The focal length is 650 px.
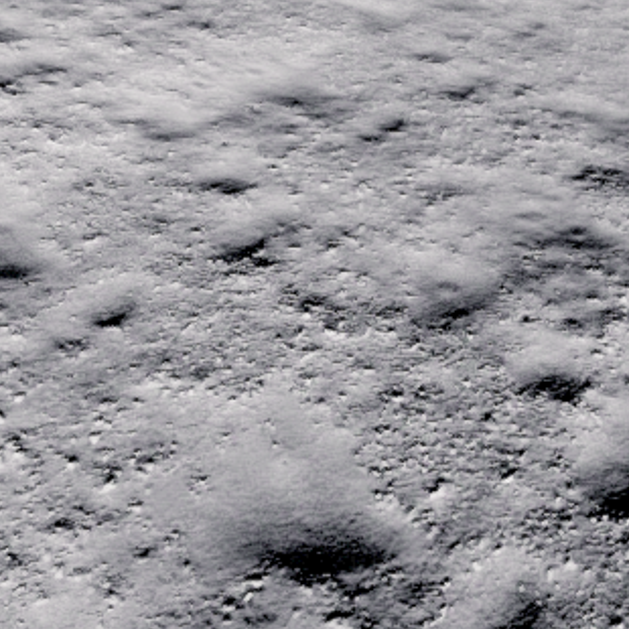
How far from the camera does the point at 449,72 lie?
9.01m

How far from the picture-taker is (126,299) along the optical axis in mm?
6348

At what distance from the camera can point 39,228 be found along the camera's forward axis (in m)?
6.96

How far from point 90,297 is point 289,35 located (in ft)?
17.5

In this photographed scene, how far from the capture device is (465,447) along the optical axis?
208 inches

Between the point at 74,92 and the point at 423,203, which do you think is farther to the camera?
the point at 74,92

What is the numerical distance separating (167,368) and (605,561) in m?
3.74

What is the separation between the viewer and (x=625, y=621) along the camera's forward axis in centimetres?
440

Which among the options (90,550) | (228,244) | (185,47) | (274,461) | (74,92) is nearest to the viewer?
(90,550)

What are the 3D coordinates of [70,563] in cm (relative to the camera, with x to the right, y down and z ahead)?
(-153, 157, 490)

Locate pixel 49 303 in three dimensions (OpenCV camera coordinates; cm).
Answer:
(-229, -17, 634)

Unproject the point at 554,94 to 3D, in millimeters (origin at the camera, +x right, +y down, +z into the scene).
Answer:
(3488, -3200, 8654)

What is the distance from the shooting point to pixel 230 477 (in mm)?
5223

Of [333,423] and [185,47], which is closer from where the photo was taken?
[333,423]

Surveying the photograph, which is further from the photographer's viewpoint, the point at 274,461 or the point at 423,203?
the point at 423,203

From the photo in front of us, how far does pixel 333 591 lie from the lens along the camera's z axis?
4.68 meters

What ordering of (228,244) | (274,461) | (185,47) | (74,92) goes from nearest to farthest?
(274,461) → (228,244) → (74,92) → (185,47)

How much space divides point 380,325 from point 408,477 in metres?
1.48

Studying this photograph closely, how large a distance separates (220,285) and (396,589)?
10.3 ft

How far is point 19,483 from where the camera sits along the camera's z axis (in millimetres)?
5269

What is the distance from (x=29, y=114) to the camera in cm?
803

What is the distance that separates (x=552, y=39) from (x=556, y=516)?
8.00 m

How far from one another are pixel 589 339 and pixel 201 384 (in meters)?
3.51
